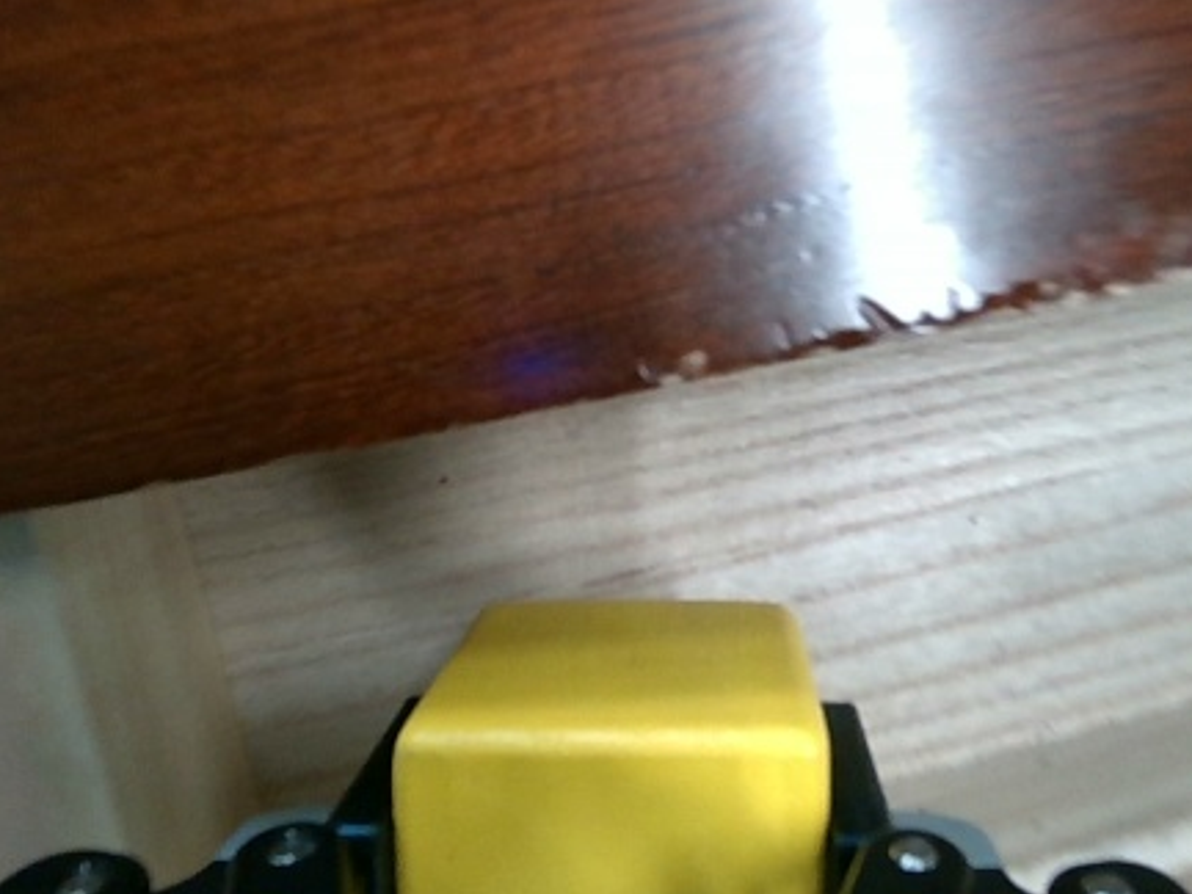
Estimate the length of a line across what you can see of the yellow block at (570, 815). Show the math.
Actual span ≈ 4.8 cm
Edges: (395, 815), (826, 815)
Span in pixels = 826 - 395 = 431 px
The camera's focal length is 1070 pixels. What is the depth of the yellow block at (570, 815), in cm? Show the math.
Depth = focal length * actual span / span in pixels = 1070 * 4.8 / 431 = 11.9 cm
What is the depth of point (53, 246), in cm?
11.2
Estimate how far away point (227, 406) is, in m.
0.115
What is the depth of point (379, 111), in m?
0.115
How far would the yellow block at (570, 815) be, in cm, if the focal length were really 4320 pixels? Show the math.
Depth = focal length * actual span / span in pixels = 4320 * 4.8 / 431 = 48.1 cm
